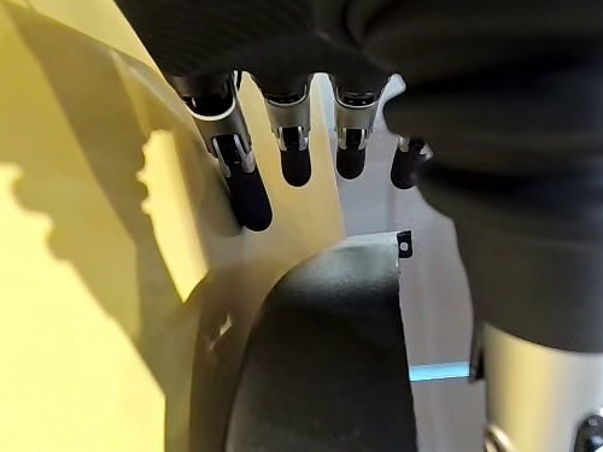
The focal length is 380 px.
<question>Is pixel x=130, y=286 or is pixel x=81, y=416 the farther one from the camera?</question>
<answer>pixel x=130, y=286</answer>
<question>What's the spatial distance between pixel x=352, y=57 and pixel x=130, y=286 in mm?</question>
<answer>roughly 82 mm</answer>
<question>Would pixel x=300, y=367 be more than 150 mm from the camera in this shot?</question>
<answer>no</answer>
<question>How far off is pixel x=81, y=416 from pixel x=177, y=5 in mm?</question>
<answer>roughly 87 mm</answer>
